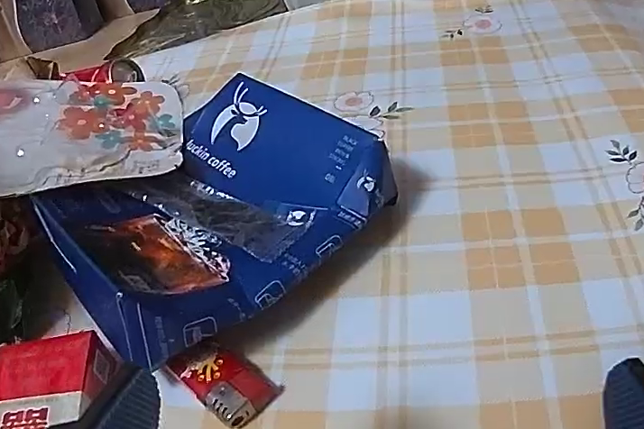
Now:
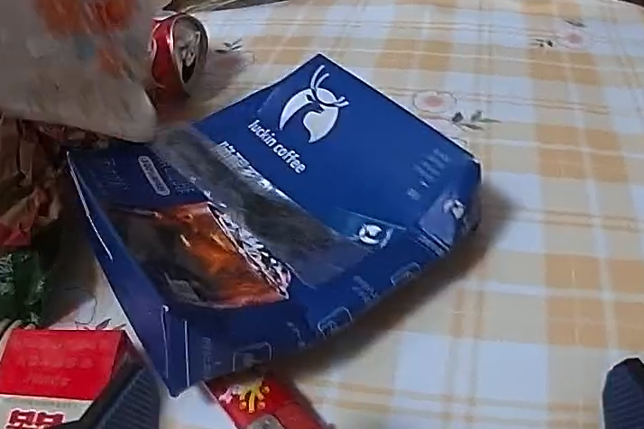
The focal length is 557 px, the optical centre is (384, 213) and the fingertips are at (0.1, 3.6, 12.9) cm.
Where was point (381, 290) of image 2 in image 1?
[309, 263]
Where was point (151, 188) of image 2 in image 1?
[105, 209]
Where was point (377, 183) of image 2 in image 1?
[299, 174]
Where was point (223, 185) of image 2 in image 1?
[170, 197]
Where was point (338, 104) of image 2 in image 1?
[258, 113]
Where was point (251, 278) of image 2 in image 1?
[195, 269]
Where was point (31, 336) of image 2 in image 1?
[15, 350]
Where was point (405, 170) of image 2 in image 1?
[322, 159]
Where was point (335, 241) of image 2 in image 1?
[266, 229]
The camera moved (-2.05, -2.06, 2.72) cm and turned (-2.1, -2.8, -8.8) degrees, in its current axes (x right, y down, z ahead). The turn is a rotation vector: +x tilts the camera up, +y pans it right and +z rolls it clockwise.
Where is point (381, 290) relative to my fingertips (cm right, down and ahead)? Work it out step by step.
Same point in image 1: (309, 263)
Lens distortion: small
Without the rotation = (309, 263) rotated by (2.1, 2.8, 8.8) degrees = (331, 232)
Parallax in y = 232 - 290 = -58 px
Pixels from centre = 232 - 213 = 19 px
Depth = (focal length * move down - pixels from centre * move ahead) / parallax = (557 * (-2.06) - 19 * 2.72) / (-58) = (-1147.42 - 51.68) / (-58) = -1199.1 / (-58) = 20.7 cm
Right of the camera = (x - centre x) * depth / focal length = (381 - 384) * 20.7 / 557 = -0.1 cm
Down from the camera = (y - centre y) * depth / focal length = (290 - 213) * 20.7 / 557 = 2.9 cm
Offset = (right, down, depth) - fingertips = (-0.1, 2.9, 20.7) - (0.1, 3.6, 12.9) = (-0.2, -0.7, 7.8) cm
Between the fingers? no
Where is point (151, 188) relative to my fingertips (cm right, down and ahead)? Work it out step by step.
Same point in image 1: (105, 209)
Lens distortion: too large to triangulate
Estimated depth ≈ 22.3 cm
Right of the camera ≈ -9.9 cm
Down from the camera ≈ -1.1 cm
Offset = (right, down, depth) - fingertips = (-9.9, -1.1, 22.3) - (0.1, 3.6, 12.9) = (-10.0, -4.7, 9.4) cm
Between the fingers? no
